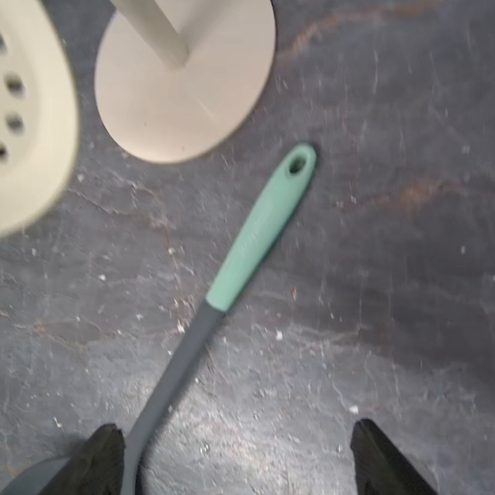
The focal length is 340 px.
1. 50 millimeters forward along the gripper axis — would that still leave it short of the mint handle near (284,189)? Reply YES or NO.
YES
2. Which way must you shift to be aligned with the mint handle: left or right?
right
3. in gripper frame, up/down to the mint handle, in millimetres? Roughly is fine. Just the number. Positive means up.
+35
